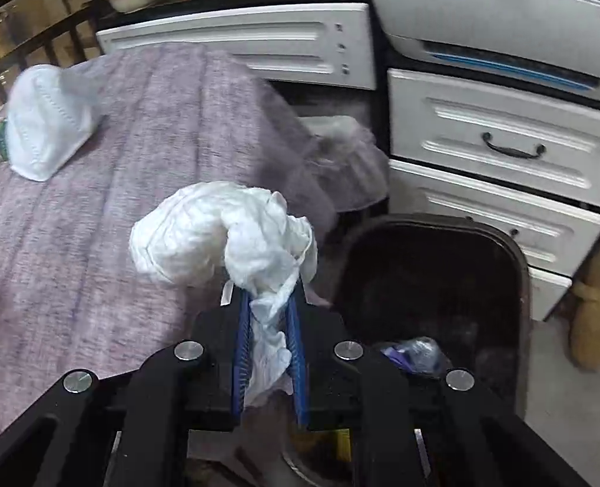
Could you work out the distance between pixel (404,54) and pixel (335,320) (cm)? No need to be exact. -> 52 centimetres
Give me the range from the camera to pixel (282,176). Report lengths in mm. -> 275 millimetres
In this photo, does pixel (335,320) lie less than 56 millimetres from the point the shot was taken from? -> No
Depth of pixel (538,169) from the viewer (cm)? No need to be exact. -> 50 centimetres
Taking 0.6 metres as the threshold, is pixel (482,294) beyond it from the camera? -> No
